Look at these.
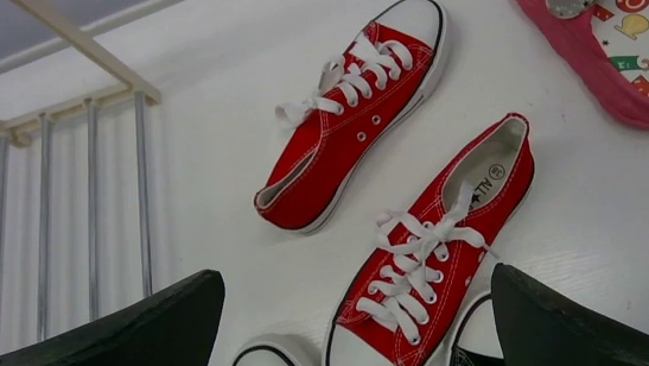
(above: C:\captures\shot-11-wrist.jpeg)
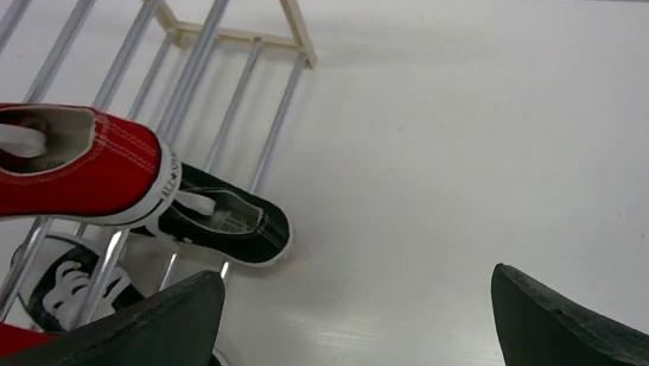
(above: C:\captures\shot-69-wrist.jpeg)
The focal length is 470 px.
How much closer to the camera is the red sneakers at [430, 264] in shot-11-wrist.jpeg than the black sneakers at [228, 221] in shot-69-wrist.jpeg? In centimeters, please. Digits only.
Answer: 5.8
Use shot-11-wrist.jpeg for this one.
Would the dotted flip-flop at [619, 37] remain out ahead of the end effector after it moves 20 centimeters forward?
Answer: yes
